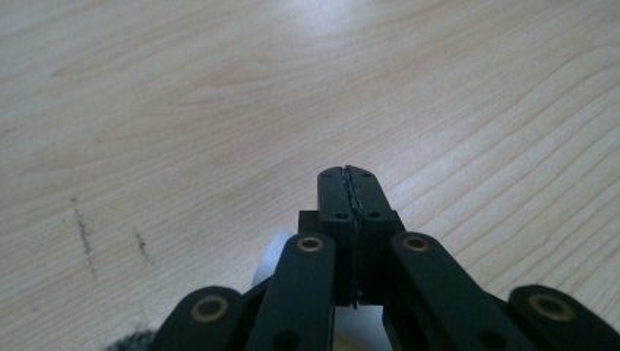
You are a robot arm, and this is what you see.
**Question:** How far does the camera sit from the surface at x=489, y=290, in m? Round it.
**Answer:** 0.13 m

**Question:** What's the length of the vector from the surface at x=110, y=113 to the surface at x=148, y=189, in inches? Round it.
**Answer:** 2 in

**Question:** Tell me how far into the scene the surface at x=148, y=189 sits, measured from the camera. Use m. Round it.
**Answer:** 0.15 m

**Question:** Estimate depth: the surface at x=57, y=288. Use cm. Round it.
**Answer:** 13 cm

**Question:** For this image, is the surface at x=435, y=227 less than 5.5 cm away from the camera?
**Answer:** no

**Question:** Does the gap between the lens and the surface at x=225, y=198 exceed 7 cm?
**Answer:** yes

